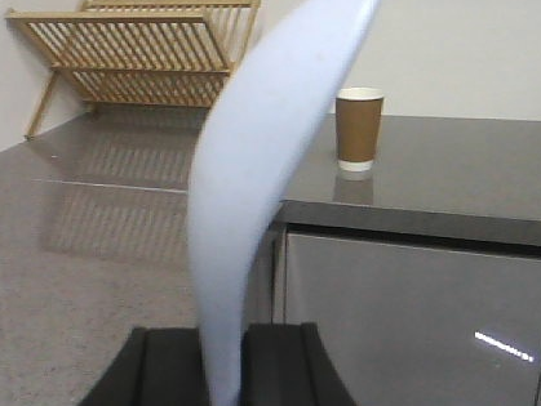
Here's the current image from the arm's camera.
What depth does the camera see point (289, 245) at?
roughly 106 centimetres
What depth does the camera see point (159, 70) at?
roughly 137 centimetres
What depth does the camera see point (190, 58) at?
roughly 132 centimetres
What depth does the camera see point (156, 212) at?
roughly 100 centimetres
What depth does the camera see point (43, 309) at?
roughly 72 centimetres
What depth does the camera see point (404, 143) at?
roughly 131 centimetres
